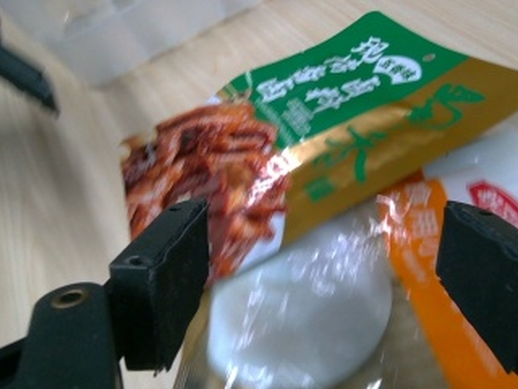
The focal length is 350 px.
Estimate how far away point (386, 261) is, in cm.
16.2
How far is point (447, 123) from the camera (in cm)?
18.3
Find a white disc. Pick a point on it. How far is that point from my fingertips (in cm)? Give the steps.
Where the fingertips would meet: pixel (316, 221), depth ≈ 11.2 cm
White disc: pixel (311, 316), depth ≈ 14.3 cm
Forward = object depth - fingertip depth = 14.3 - 11.2 = 3.1 cm
Right of the fingertips ≈ 0.0 cm
Down from the fingertips ≈ 4.1 cm
Total distance = √(forward² + right² + down²) = √(3.1² + 0.0² + 4.1²) = 5.1 cm
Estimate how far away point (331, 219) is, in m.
0.171
